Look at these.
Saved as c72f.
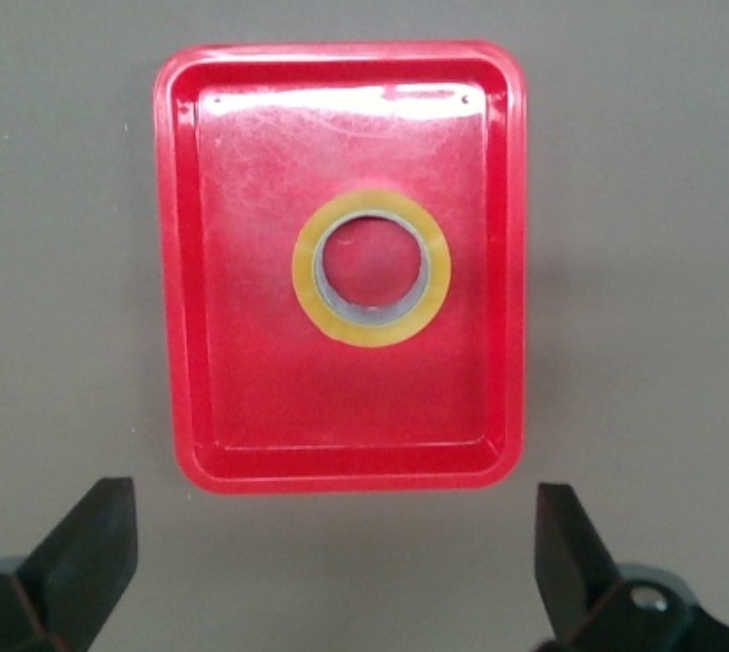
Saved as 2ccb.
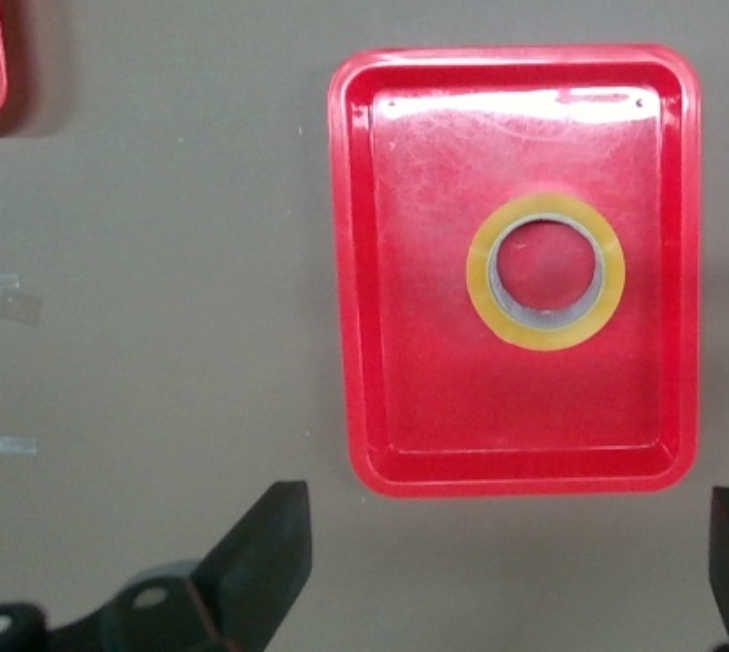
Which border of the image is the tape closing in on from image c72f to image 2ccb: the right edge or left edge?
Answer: right edge
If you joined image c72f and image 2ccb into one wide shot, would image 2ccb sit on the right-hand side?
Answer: no
